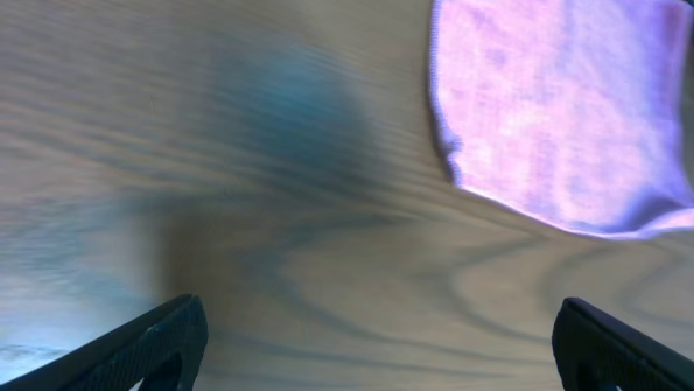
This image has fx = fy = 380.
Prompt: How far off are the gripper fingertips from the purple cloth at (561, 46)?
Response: It's 34.9 centimetres.

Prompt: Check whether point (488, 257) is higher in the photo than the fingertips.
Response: Yes.

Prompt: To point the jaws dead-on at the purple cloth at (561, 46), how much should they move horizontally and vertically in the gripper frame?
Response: You'd move 17.4 centimetres to the right and 3.1 centimetres up.

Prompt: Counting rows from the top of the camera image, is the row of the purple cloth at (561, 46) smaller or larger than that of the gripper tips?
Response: The row number is smaller for the purple cloth at (561, 46).

